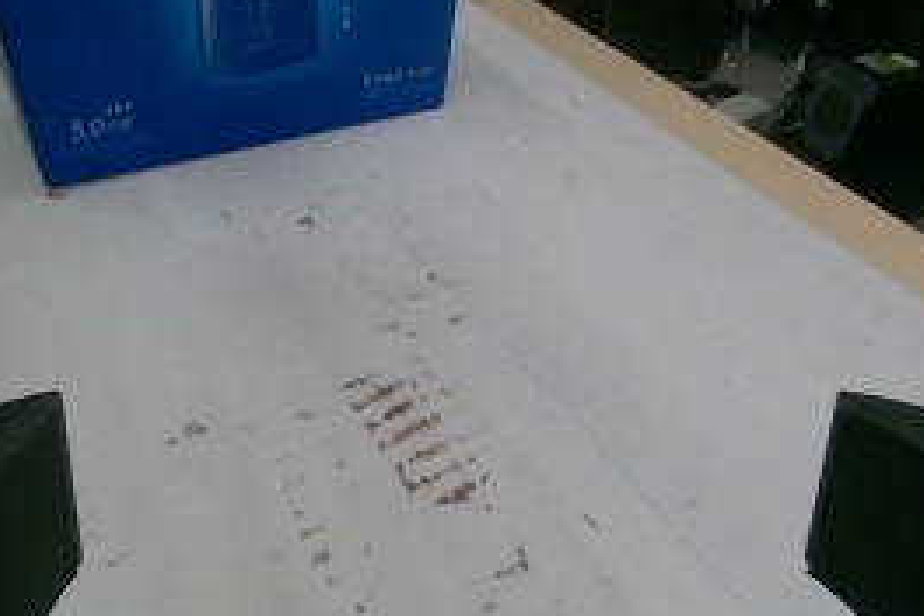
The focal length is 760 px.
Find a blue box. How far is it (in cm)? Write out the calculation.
Position in the image: (180, 54)
Edges: (5, 70), (446, 70)
Size in pixels = 446 - 5 = 441 px
Physical size ≈ 24.5 cm
Distance from the camera = focal length × physical size / size in pixels = 760 × 24.5 / 441 = 42.2 cm
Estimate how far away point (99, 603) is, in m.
0.24
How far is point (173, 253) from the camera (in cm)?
36.8
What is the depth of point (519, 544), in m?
0.26
